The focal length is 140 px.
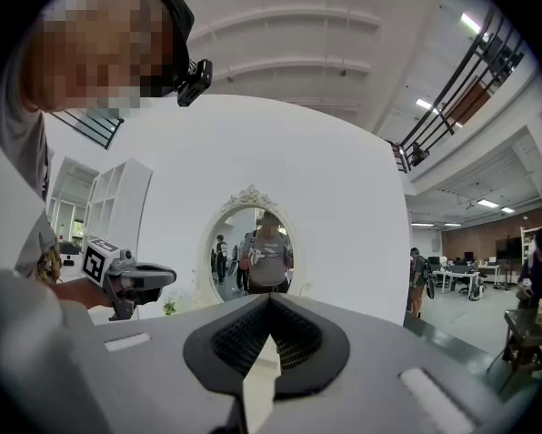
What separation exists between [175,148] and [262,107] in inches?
30.03

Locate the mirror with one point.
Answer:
(252, 253)

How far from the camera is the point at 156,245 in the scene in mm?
773

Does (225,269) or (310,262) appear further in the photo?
(225,269)

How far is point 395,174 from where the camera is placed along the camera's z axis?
0.677 meters

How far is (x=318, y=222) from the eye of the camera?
644 mm

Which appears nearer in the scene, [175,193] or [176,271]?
[176,271]

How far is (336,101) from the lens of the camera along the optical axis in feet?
11.443

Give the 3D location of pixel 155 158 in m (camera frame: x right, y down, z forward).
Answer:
(-1.032, -0.534, 0.977)

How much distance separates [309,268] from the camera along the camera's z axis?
59.4 cm

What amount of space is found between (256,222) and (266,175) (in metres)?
0.264

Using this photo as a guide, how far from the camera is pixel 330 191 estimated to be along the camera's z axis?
0.677 meters

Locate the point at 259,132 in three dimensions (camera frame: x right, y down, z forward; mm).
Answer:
(-75, -559, 828)

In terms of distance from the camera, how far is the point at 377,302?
0.525m

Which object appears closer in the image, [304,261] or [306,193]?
[304,261]

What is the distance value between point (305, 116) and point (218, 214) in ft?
2.852

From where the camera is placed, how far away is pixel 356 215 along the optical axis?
2.092 ft

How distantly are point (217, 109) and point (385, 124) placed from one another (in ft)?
15.997
